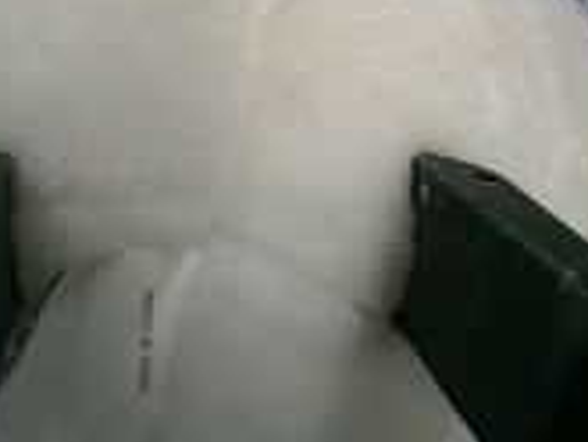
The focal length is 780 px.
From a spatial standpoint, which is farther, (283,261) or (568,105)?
(568,105)

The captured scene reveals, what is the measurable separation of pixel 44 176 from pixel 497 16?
2.70 inches

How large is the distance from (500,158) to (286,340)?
0.039m

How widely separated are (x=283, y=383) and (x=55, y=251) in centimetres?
3.4

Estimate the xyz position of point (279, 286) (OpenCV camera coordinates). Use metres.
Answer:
(-0.002, 0.008, 0.098)

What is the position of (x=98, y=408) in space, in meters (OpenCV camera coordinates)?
(-0.025, 0.024, 0.097)

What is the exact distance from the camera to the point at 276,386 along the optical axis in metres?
0.101

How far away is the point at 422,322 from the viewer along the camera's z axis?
10.1cm

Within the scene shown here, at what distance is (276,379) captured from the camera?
0.101 meters

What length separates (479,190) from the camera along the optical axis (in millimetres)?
94

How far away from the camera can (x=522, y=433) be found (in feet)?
0.269

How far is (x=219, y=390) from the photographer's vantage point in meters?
0.099

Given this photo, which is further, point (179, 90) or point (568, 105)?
point (568, 105)

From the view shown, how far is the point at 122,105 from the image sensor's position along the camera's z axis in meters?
0.097

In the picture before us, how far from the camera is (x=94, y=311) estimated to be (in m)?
0.095

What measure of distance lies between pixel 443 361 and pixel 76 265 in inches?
1.79

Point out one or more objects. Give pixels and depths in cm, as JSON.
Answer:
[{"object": "sewn-in label", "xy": [105, 372], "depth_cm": 9.6}]
